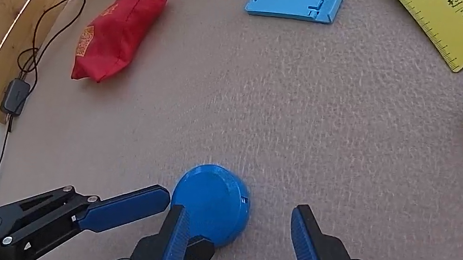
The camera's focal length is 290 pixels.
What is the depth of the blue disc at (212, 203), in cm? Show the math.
Actual size ≈ 4.9 cm
Edge pixels: (193, 167), (233, 240)
Apparent size = √((233 - 193)² + (240 - 167)²) = 83 px
Distance = focal length × actual size / apparent size = 290 × 4.9 / 83 = 17.1 cm
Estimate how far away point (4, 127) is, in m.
0.457
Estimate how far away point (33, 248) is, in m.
0.126
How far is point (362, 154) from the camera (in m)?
0.144
